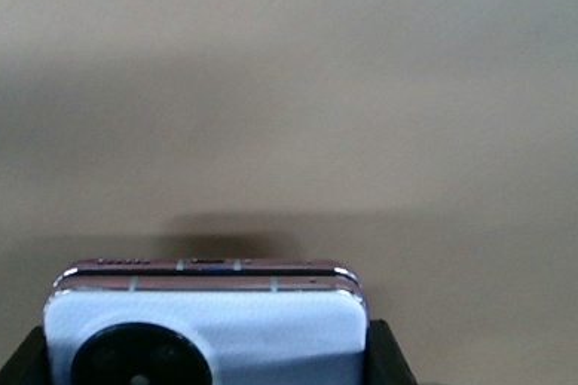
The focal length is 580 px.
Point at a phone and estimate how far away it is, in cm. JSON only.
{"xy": [207, 372], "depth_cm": 13.2}
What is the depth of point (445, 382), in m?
0.187
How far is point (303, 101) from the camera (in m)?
0.170
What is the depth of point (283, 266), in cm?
14.3
